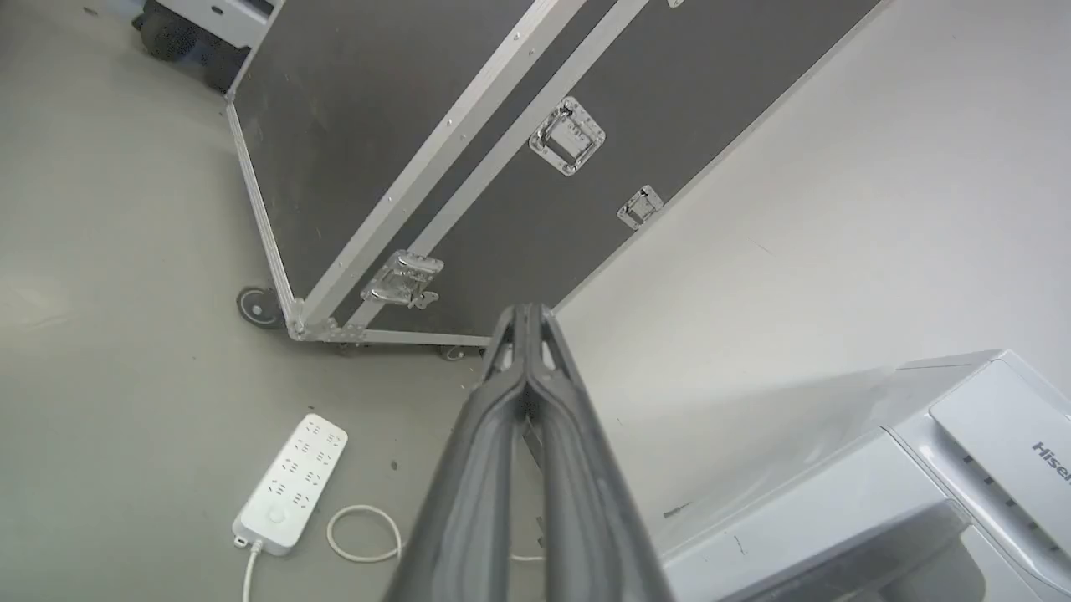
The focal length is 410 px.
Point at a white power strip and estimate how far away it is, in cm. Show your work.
Pixel: (291, 484)
Edge pixels: (258, 541), (334, 426)
Apparent span = sqrt((334 - 258)**2 + (541 - 426)**2) = 138 px
Actual span ~ 25.1 cm
Distance = focal length * actual span / apparent span = 410 * 25.1 / 138 = 74.6 cm
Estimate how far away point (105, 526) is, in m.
0.51
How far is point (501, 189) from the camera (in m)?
0.83
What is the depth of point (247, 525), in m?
0.61
